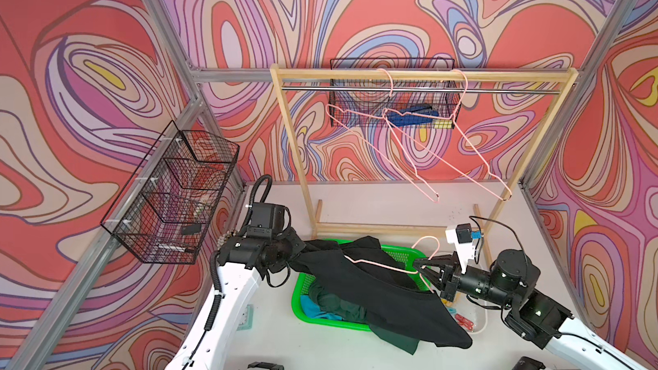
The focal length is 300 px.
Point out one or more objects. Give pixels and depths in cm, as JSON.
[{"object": "dark green t-shirt", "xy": [326, 302], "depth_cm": 77.9}, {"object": "teal t-shirt", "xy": [312, 310], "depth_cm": 80.0}]
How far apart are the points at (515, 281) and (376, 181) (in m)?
0.824
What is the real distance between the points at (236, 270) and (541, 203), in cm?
113.8
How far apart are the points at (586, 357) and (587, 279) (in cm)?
56.1
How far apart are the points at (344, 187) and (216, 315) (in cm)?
87.5
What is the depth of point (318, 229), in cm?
106.1
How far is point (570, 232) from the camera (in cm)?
100.2
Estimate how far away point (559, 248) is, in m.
1.073
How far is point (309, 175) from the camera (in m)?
1.239
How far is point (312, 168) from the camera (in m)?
1.217
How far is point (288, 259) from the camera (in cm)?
68.6
